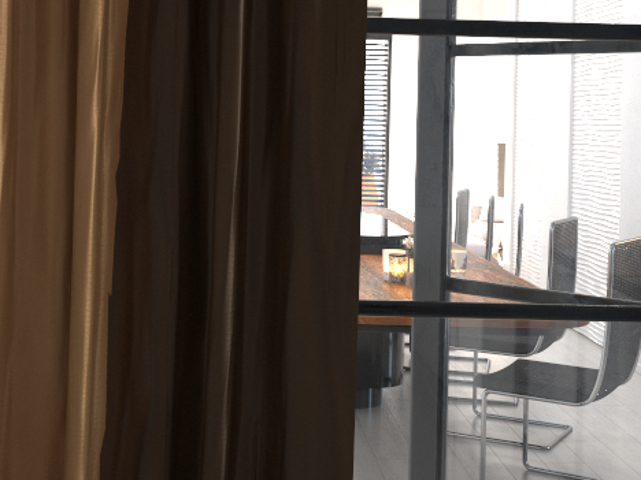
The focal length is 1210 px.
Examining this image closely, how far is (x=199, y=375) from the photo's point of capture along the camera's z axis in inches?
76.1

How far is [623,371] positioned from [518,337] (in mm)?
202

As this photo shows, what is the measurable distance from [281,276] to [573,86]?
72cm

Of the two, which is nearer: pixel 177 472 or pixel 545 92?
pixel 177 472

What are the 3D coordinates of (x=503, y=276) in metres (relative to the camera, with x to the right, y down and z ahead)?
(0.33, 0.06, 2.26)

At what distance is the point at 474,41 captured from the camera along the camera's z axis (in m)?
2.21

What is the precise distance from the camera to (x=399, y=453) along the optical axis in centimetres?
227

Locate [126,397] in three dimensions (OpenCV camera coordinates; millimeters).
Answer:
(-302, 243, 1909)

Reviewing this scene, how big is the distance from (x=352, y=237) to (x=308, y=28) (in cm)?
32

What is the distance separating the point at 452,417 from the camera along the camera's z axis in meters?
2.28

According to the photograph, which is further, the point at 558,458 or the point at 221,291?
the point at 558,458

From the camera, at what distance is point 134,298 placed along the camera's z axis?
189 centimetres

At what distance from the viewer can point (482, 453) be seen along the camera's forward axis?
2.29m

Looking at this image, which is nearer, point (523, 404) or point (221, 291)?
point (221, 291)

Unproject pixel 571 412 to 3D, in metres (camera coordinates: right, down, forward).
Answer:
(0.45, 0.31, 2.29)

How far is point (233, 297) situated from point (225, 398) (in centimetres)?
15

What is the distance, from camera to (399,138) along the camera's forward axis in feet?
7.28

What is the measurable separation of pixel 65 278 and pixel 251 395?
341 millimetres

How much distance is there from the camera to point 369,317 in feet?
7.37

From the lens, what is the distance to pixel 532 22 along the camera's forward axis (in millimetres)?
2211

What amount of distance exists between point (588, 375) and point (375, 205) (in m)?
0.49
